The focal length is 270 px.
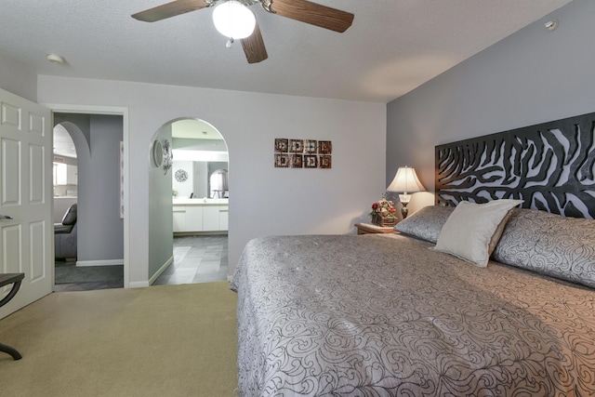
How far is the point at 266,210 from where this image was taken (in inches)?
137

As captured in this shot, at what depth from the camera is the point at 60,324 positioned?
2252 millimetres

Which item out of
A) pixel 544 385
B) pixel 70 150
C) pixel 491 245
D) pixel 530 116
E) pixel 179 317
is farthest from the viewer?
pixel 70 150

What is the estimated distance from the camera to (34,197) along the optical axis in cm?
268

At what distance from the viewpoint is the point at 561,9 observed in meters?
1.75

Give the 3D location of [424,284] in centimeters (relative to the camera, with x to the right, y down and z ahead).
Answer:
(54, 37, 114)

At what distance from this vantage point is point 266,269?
53.6 inches

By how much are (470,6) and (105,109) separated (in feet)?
11.6

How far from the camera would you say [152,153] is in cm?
327

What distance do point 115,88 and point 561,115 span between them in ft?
13.3

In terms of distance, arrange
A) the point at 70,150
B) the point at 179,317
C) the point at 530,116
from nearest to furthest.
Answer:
the point at 530,116 < the point at 179,317 < the point at 70,150

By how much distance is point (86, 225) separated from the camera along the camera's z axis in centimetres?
404

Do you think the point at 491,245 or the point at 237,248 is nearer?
the point at 491,245

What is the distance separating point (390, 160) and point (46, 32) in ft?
12.1

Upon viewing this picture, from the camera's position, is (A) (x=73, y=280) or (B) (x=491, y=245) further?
(A) (x=73, y=280)

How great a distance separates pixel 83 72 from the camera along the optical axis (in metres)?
2.82

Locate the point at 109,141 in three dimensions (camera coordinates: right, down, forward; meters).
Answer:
(-2.86, -0.86, 4.07)

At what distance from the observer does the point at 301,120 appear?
11.7 ft

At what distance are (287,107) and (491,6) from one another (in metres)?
2.24

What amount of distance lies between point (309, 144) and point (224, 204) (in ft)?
12.0

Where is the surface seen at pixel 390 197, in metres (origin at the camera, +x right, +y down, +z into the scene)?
(1.29, -0.01, 3.73)

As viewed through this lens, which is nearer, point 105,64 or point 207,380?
point 207,380

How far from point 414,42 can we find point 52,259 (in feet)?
13.8
